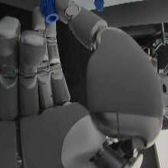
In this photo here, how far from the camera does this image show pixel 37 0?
16.5 cm

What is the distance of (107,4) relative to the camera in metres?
0.219

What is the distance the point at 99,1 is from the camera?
0.560 ft

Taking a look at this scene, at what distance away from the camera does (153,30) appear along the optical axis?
3.740ft

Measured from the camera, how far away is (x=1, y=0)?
130 millimetres

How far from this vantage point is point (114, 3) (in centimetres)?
21.5

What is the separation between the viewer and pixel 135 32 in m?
1.302

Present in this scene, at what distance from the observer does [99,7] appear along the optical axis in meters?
0.176
